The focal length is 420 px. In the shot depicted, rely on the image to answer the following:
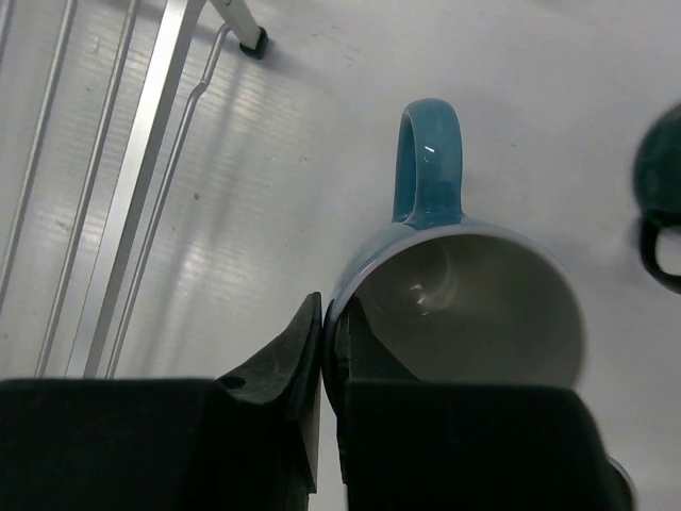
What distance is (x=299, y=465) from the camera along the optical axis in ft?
0.228

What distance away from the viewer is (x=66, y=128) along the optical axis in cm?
22.3

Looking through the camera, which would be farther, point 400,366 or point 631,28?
point 631,28

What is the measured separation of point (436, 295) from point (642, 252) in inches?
5.06

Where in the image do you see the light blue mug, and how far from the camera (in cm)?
(458, 303), 18.6 cm

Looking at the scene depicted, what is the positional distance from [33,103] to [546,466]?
0.921 ft

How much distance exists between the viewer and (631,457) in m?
0.284

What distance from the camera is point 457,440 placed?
3.1 centimetres

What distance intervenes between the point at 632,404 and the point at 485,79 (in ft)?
0.763

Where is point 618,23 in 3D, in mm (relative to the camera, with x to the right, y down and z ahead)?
(150, -127, 229)

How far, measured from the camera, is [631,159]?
0.801 feet

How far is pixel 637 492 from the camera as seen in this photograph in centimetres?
29.0

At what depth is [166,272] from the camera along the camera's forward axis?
24.2 centimetres

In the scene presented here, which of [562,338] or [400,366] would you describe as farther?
[562,338]

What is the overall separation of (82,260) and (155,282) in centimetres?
4.3

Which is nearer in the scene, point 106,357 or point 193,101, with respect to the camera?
point 193,101

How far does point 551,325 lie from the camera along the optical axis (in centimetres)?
14.4

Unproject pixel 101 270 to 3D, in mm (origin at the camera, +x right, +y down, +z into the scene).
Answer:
(-83, 6, 140)
